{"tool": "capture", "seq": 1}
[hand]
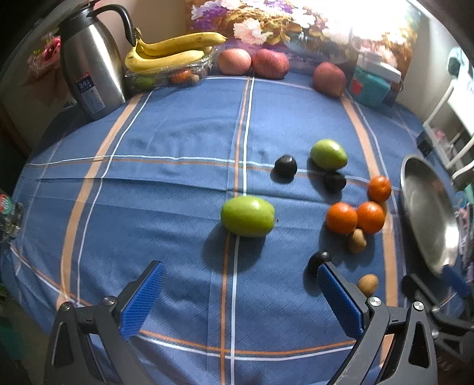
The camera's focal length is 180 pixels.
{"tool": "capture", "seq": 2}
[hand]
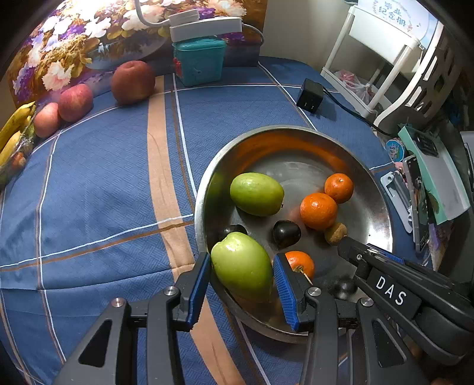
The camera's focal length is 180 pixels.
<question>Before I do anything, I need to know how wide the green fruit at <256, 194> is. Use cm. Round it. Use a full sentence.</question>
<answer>The width across the green fruit at <256, 194> works out to 5 centimeters.</answer>
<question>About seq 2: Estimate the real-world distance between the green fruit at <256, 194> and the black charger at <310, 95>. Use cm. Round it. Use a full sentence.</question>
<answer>A string stretched from the green fruit at <256, 194> to the black charger at <310, 95> would measure 22 centimeters.</answer>
